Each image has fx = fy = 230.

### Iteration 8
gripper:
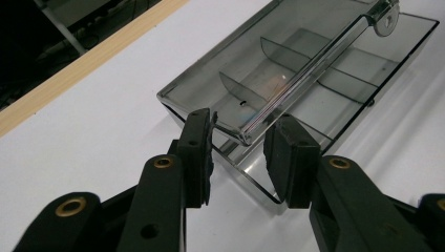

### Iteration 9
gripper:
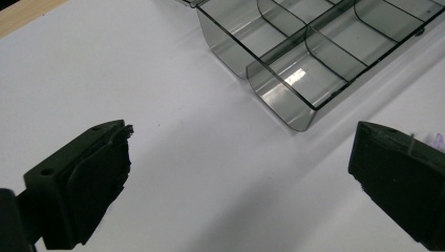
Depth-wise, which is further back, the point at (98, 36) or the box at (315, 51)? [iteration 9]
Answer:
My answer is the point at (98, 36).
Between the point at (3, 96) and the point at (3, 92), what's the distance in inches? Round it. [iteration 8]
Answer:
approx 1 inch

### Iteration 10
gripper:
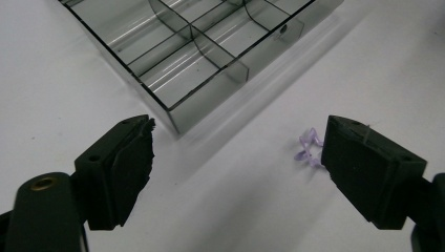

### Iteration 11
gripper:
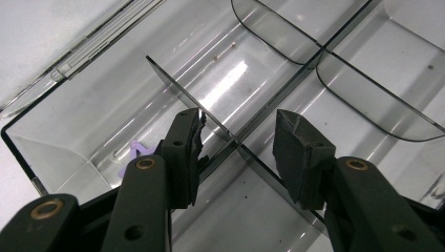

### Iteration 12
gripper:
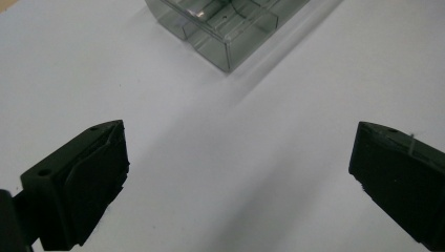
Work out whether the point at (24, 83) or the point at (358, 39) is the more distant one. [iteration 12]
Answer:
Probably the point at (24, 83).
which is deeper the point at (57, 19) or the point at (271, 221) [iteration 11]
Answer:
The point at (57, 19) sits farther back.
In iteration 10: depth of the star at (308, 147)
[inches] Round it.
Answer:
I'd say 6 inches.
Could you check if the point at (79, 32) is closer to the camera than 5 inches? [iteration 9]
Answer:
No
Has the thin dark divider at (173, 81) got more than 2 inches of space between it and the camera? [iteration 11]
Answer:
Yes
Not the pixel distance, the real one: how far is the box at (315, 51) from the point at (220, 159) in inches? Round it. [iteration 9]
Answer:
Roughly 5 inches.
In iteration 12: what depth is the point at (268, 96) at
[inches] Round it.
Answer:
Roughly 8 inches.
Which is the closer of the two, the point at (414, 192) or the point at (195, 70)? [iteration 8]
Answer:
The point at (414, 192) is closer to the camera.
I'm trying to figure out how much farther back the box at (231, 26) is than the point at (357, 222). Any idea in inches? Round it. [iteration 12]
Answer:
Depth difference is 3 inches.
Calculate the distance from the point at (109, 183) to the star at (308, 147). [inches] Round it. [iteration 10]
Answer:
Roughly 5 inches.
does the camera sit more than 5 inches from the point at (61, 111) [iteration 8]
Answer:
Yes
